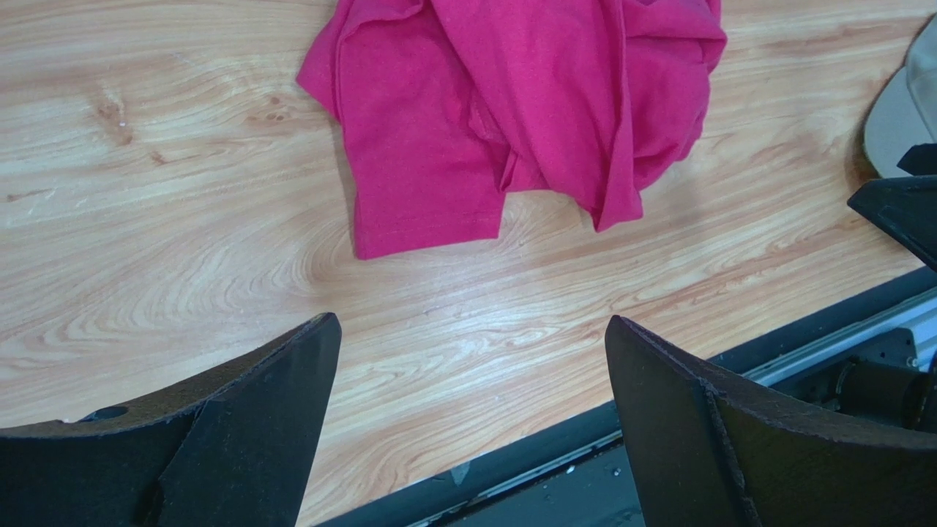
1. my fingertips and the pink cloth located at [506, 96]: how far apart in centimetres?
21 cm
